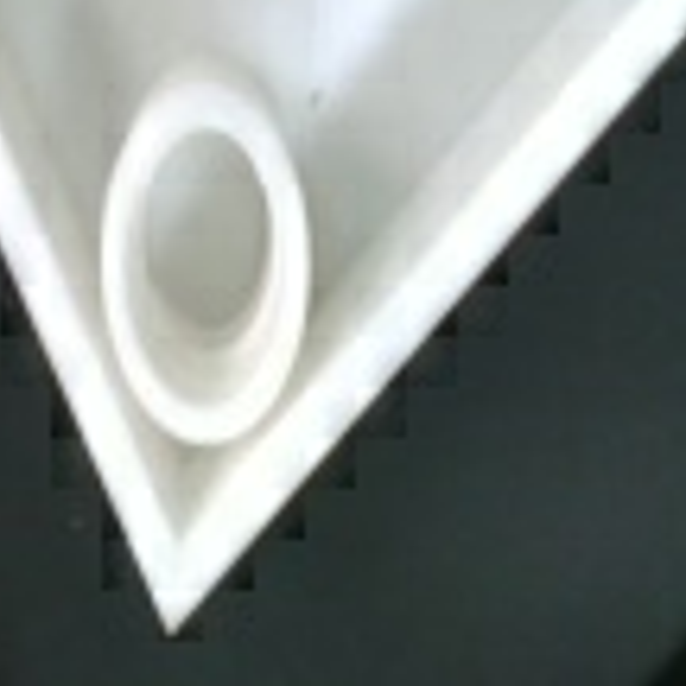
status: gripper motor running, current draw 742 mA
What is the distance between the camera and the tray at pixel (498,34)? I need it in m. Tell me briefly. 0.185m.
Camera distance of the spot at pixel (123,663)? I need it in m. Tell me briefly. I'd say 0.194m.
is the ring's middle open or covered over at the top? open at the top
How far from the camera would you say the spot at pixel (53,549) is? I need it in m. Tell me briefly. 0.189m.
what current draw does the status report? the status reports a current draw of 742 mA.
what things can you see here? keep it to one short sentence a pale tray-like piece with a raised rim and a ring in its corner, on a dark surface.
Depth of the round socket at pixel (212,276) from the viewer? I need it in m. Tell me briefly. Estimated at 0.185m.
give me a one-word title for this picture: corner
